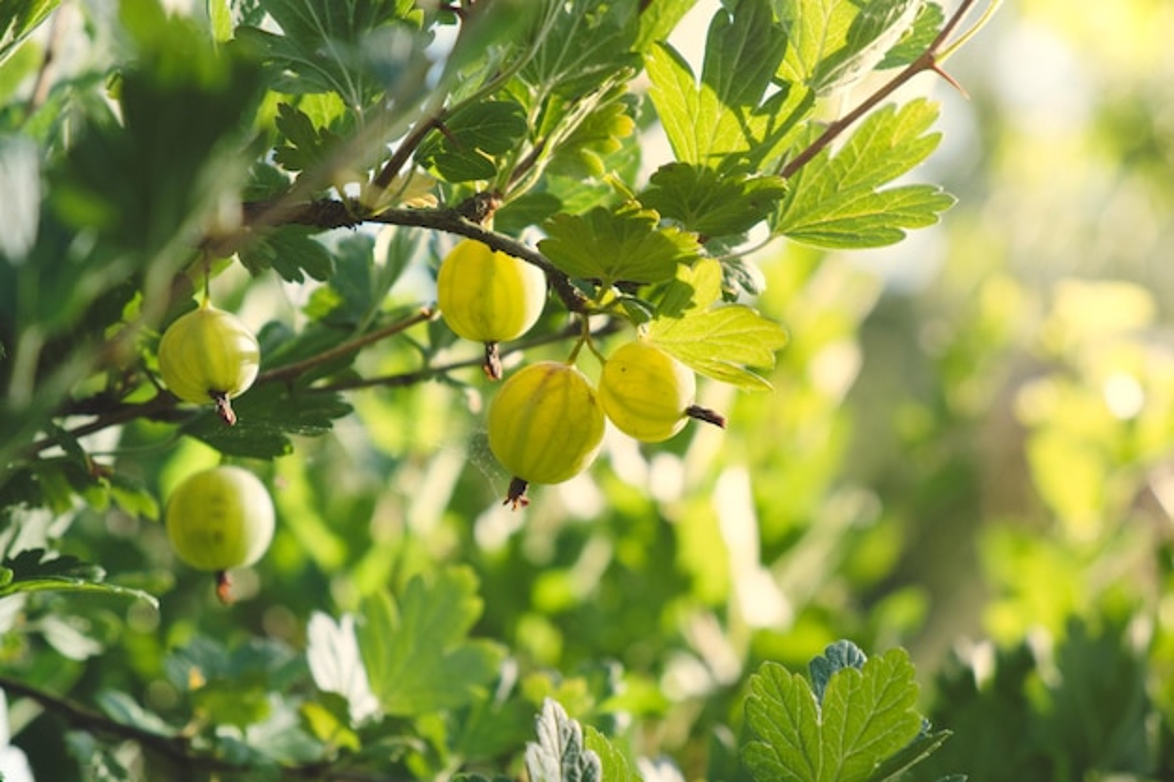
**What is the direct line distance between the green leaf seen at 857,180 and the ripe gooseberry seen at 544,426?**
0.061 meters.

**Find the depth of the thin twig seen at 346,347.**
0.290 meters.

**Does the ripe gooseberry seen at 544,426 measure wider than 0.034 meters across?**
Nope.

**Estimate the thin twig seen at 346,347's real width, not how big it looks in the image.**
0.002 meters.

